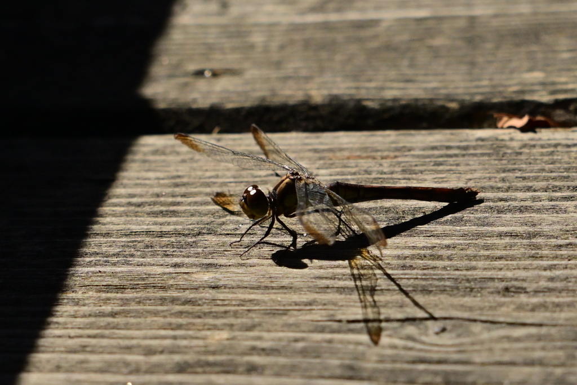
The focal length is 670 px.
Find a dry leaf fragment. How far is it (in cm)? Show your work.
Location: (523, 122)
Opposite edges: (493, 115), (558, 124)
Size in pixels = √((558 − 493)² + (124 − 115)²) = 66 px
Real size ≈ 1.2 cm
Depth = focal length × real size ÷ size in pixels = 670 × 1.2 ÷ 66 = 12.2 cm
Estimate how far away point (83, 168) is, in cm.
12.1
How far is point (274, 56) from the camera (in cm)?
14.4
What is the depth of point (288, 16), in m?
0.158
